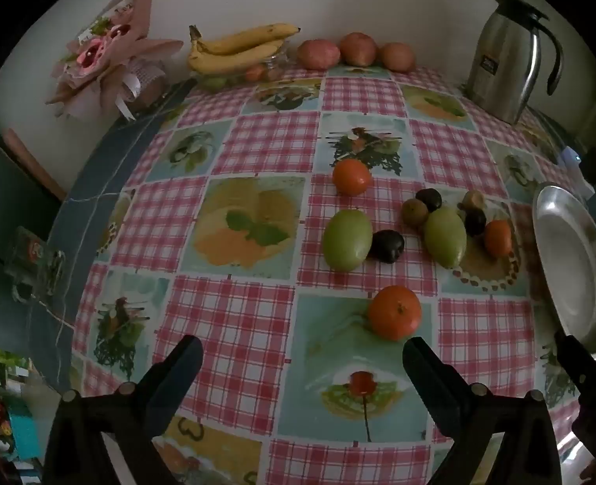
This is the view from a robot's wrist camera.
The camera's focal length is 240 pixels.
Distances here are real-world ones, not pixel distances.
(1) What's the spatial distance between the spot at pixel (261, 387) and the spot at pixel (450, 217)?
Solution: about 20.9 cm
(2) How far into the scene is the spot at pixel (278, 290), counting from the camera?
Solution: about 20.2 cm
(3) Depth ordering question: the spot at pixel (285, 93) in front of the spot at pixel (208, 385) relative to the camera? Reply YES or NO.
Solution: NO
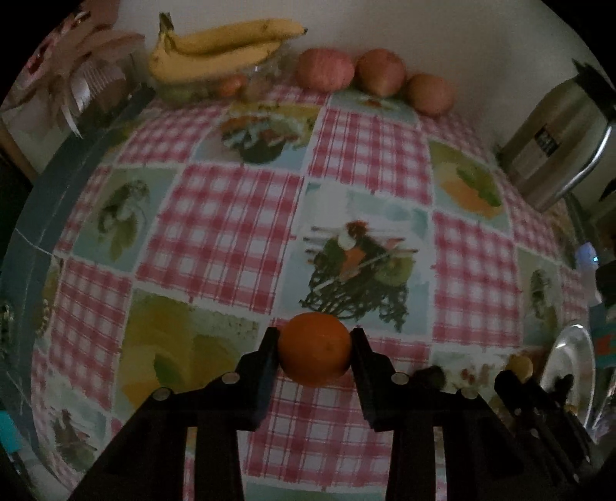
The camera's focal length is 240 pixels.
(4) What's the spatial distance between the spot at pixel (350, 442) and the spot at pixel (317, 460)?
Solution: about 2.8 cm
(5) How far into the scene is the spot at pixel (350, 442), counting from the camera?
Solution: about 13.7 cm
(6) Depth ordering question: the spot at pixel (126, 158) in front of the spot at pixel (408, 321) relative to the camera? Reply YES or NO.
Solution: NO
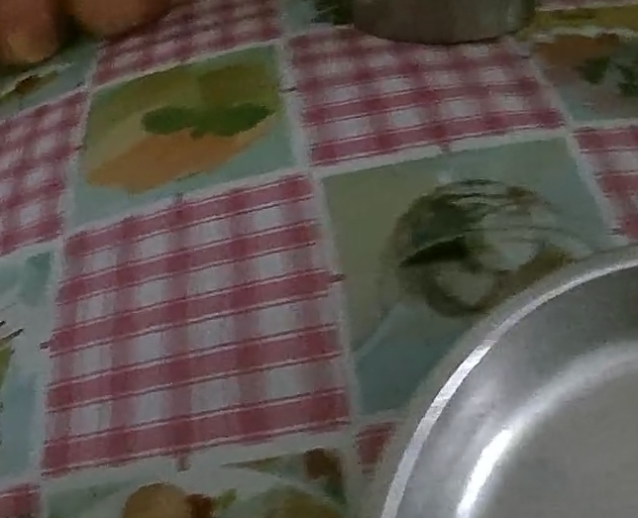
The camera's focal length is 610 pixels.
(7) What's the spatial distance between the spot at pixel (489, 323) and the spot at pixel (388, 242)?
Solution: about 7.5 cm
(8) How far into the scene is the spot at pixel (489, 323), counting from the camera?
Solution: about 18.3 cm
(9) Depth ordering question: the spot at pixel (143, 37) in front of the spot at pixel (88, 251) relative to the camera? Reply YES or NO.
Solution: NO
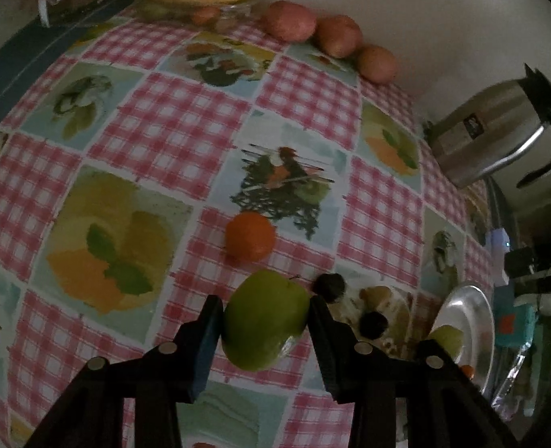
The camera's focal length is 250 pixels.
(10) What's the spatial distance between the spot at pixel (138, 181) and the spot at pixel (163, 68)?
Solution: about 15.0 cm
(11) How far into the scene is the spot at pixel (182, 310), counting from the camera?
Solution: about 16.8 cm
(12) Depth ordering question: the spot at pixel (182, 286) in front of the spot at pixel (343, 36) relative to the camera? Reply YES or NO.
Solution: YES
